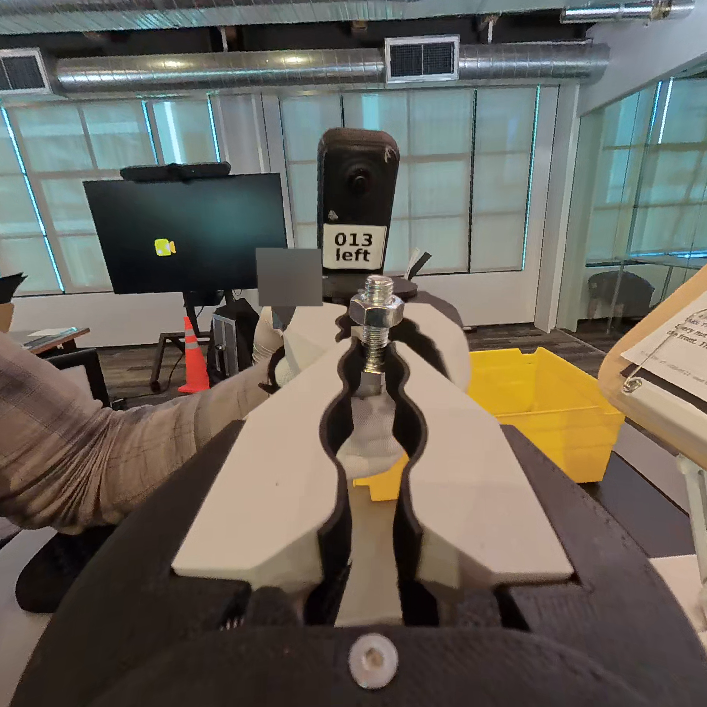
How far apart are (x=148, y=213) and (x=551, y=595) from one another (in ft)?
14.11

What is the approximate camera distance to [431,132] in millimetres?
4954

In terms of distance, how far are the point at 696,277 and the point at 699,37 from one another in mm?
4116

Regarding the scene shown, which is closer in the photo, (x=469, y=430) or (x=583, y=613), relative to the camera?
(x=583, y=613)

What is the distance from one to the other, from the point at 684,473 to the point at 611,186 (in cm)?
578.5

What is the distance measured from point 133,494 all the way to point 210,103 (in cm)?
529.6

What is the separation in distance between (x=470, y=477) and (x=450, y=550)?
0.057ft

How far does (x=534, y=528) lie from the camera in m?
0.07

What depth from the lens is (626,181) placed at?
15.819ft

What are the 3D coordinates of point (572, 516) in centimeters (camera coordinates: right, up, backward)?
(4.0, -3.0, -6.9)

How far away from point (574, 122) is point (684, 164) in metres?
1.51

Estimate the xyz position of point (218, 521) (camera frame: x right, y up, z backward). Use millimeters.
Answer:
(-24, -30, -70)

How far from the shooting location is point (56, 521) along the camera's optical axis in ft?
1.19

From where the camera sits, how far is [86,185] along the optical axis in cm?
371.2

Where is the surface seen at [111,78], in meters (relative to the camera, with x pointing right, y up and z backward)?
(-2.255, 2.532, -4.119)

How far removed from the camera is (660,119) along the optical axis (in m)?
4.62

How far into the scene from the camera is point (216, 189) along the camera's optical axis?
3.70 m

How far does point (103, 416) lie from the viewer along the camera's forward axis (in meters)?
0.38

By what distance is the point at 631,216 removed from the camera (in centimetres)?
493.0
